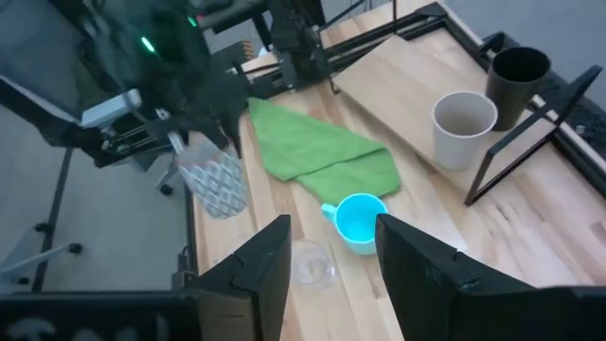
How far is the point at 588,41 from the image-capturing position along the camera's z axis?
1.614 meters

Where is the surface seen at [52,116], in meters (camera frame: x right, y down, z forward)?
(-0.605, -0.132, 0.731)

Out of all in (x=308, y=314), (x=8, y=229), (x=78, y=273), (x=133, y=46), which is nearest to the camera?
(x=133, y=46)

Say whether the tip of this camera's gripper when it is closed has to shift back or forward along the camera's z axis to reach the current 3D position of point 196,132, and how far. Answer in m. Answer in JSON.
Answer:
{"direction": "forward", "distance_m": 0.291}

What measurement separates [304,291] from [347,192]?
0.203 m

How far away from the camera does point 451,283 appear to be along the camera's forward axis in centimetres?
6.0

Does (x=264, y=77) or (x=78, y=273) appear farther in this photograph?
(x=78, y=273)

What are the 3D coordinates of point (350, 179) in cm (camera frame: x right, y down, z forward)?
(9.6, 1.6, 62.8)

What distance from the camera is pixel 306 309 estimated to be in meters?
0.537

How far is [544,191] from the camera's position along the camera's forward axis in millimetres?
524

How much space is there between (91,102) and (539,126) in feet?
5.188

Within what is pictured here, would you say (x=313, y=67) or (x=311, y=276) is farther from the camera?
(x=313, y=67)

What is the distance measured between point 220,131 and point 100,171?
2254 millimetres

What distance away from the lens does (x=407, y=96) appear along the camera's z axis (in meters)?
0.649

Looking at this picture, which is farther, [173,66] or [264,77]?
[264,77]

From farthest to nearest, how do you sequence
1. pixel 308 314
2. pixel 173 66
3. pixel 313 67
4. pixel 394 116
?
1. pixel 313 67
2. pixel 394 116
3. pixel 308 314
4. pixel 173 66

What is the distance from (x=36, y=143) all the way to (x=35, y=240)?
1046 mm

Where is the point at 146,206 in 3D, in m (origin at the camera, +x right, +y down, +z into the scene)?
(-0.993, 0.222, 1.925)

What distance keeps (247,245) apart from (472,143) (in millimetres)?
455

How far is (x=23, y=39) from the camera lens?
1.137m

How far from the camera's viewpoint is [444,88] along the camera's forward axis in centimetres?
63.2

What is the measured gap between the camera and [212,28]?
1003 mm

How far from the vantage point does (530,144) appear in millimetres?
525

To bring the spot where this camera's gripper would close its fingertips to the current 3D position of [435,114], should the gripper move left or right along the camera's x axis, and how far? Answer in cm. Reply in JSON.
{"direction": "right", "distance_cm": 19.0}

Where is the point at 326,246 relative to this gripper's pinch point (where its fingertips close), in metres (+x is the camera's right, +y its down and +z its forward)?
(0.032, 0.123, 0.473)

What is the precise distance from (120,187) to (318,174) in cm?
191.7

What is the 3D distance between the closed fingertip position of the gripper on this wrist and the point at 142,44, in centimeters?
32.5
